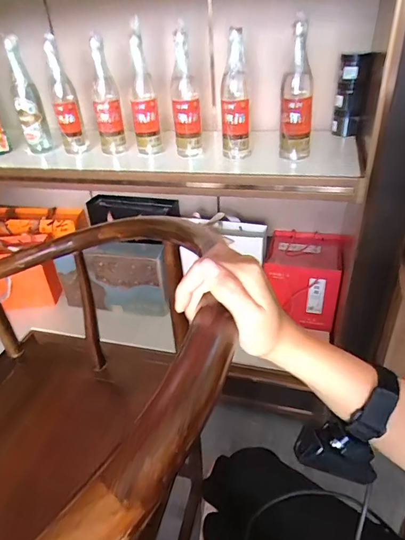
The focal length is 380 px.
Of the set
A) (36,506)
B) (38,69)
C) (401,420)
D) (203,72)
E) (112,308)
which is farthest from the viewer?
(112,308)

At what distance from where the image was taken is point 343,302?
43.66 inches

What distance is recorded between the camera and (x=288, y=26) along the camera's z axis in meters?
0.763

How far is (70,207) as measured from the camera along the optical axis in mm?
1423

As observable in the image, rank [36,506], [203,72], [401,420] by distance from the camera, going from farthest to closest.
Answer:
[203,72] > [36,506] > [401,420]

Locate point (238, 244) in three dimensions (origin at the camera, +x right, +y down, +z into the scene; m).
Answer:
(0.103, -0.074, 1.095)

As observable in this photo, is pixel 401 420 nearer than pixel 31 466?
Yes

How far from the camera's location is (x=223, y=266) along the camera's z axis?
297mm

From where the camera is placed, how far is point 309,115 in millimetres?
847

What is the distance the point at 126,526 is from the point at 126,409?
73.6 centimetres

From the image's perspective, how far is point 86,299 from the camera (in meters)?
0.711

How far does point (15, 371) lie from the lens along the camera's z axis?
2.737 ft

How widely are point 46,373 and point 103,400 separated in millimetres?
142

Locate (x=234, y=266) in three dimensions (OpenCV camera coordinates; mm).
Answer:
(25, -3, 299)

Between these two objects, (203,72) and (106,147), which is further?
(203,72)

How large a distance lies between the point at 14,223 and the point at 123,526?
136.4 centimetres

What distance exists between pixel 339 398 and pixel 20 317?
1256mm

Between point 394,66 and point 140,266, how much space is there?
80.3cm

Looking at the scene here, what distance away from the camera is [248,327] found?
0.296 meters

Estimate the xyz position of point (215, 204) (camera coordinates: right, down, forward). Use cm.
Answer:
(4.0, -21.0, 123.0)

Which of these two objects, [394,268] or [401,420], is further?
[394,268]

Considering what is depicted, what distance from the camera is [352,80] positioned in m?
0.975

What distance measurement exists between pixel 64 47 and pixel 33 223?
58.2 centimetres
